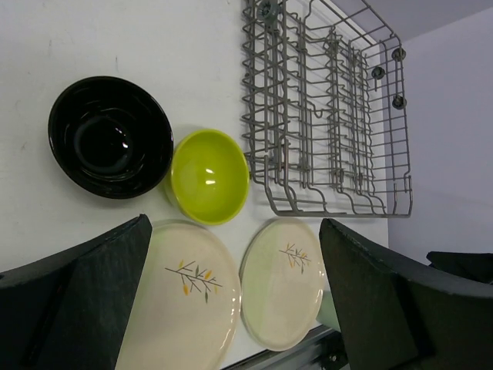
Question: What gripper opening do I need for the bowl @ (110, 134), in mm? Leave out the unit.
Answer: 110

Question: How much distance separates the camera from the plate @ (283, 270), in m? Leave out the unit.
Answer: 0.502

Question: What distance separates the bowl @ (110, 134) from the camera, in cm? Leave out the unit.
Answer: 31.4

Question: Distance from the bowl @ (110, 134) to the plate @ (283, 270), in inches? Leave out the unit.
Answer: 13.3

